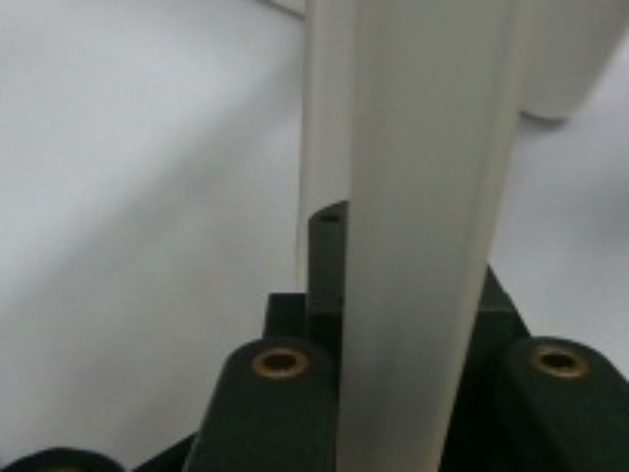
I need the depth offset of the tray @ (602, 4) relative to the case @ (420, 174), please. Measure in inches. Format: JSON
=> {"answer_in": 7.4}
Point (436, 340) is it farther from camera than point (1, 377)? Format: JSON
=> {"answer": false}
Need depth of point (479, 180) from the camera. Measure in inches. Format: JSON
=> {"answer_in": 2.3}
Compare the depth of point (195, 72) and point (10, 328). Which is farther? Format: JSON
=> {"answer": "point (195, 72)"}
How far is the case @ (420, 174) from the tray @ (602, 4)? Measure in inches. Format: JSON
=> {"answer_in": 8.9}
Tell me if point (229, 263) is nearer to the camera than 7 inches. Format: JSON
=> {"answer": false}
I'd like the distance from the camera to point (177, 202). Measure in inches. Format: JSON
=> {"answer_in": 9.9}
